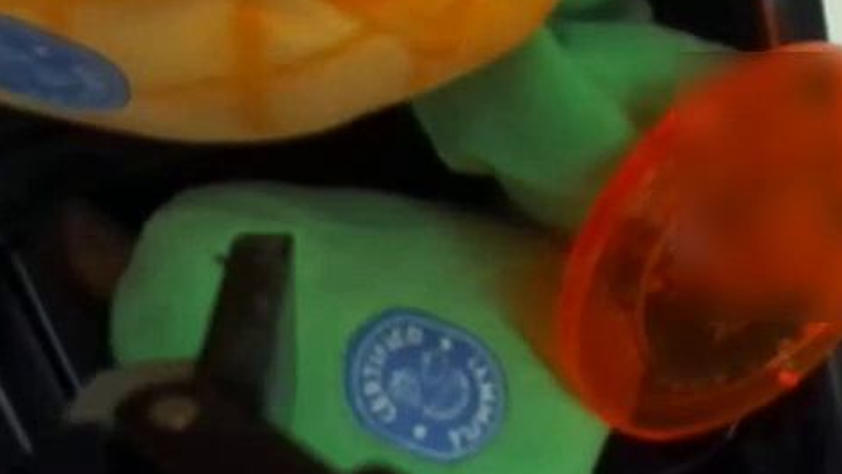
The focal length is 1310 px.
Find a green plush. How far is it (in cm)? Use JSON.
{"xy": [424, 398], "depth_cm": 18.2}
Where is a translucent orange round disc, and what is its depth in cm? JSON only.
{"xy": [748, 225], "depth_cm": 18.8}
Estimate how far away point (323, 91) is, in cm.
13.5
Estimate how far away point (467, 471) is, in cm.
18.1
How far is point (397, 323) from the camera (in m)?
0.185
